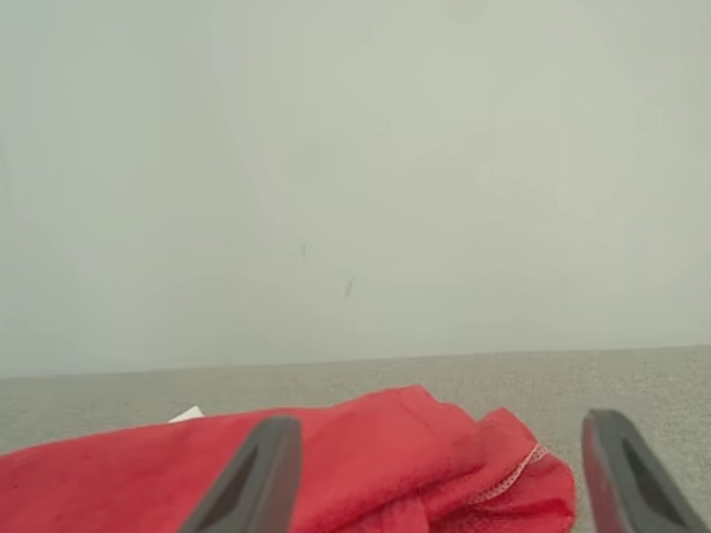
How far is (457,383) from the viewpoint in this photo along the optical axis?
0.404m

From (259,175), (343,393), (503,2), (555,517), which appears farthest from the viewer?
(259,175)

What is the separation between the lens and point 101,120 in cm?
62.5

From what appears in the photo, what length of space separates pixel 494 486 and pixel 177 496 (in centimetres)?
11.4

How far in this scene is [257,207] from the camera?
2.029 ft

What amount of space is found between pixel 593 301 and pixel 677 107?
16.1cm

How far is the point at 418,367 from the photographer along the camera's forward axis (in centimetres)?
43.6

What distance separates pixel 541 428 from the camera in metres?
0.333

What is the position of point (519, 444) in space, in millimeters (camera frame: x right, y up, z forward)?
(64, -68, 264)

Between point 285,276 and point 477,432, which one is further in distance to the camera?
point 285,276

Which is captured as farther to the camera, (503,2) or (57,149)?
(57,149)

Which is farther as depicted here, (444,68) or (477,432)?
(444,68)

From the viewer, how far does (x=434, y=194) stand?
587 mm

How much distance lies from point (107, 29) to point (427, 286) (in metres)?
0.309

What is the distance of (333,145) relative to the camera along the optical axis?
59.4cm

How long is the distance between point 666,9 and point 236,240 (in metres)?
0.379

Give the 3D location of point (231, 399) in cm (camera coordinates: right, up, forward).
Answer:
(-7.0, -7.5, 40.8)

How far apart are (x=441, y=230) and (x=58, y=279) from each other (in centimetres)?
34.1

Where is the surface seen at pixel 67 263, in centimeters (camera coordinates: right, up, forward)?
(-24.6, -0.1, 66.5)

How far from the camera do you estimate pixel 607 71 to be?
54.0cm

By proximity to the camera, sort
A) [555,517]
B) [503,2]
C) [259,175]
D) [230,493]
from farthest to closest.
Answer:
[259,175], [503,2], [555,517], [230,493]

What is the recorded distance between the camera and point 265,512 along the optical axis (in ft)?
0.291

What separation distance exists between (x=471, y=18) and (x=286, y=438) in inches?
19.81
